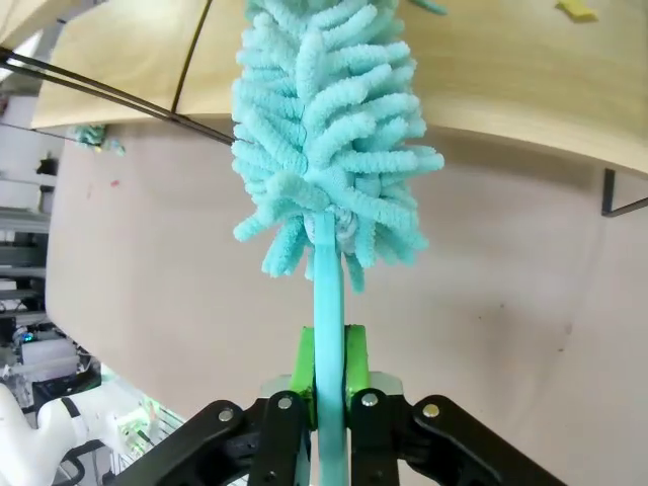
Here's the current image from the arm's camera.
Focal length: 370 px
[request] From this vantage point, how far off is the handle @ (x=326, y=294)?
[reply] About 0.118 metres.
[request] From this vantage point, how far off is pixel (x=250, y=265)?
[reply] About 0.451 metres.
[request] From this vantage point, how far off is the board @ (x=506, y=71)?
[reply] About 0.188 metres.
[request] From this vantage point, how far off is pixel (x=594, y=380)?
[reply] About 0.290 metres.
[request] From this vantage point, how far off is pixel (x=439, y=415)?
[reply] About 0.092 metres.
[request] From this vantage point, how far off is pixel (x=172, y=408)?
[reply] About 0.513 metres.
